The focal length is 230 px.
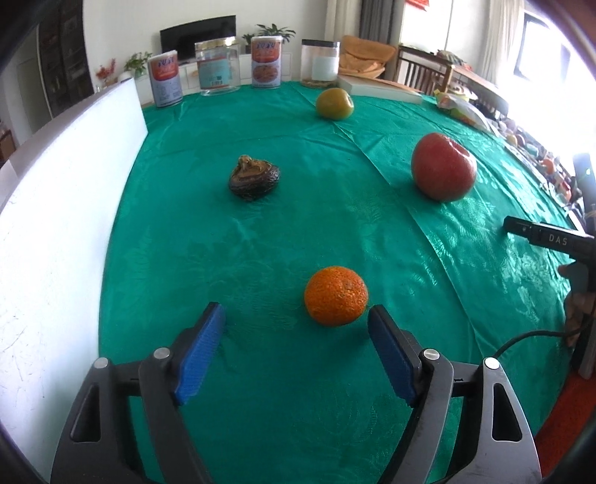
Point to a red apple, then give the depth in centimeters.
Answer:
[443,166], 15.6 centimeters

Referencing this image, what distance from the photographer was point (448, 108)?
0.399 m

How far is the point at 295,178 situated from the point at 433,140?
0.131 m

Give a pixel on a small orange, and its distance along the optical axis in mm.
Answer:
(336, 296), 103 mm

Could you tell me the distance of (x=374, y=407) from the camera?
0.297 feet

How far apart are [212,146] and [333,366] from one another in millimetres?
246

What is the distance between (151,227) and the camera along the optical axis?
156 millimetres

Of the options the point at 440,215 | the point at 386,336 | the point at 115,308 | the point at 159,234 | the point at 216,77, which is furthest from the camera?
the point at 216,77

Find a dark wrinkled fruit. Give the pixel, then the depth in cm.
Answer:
[254, 178], 15.9 cm

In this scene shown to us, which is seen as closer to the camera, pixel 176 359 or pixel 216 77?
pixel 176 359

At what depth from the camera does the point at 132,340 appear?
0.103m

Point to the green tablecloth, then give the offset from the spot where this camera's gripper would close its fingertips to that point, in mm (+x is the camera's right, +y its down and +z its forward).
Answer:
(261,242), offset (-22, -37, 21)

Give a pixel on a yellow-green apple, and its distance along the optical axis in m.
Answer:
(334, 103), 0.257 m

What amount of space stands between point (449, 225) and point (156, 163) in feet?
1.005

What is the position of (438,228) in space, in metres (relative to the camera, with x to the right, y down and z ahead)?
(0.122, -0.015, 0.168)

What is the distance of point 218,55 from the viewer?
311 millimetres

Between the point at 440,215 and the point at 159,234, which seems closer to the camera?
the point at 159,234

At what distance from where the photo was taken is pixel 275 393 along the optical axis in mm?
95

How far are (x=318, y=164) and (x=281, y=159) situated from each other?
1.45 inches

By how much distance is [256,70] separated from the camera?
1.191 ft

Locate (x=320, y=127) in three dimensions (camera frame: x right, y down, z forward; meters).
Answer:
(0.032, -0.154, 0.268)

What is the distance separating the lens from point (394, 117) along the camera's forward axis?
0.325 m

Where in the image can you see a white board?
(56, 223)
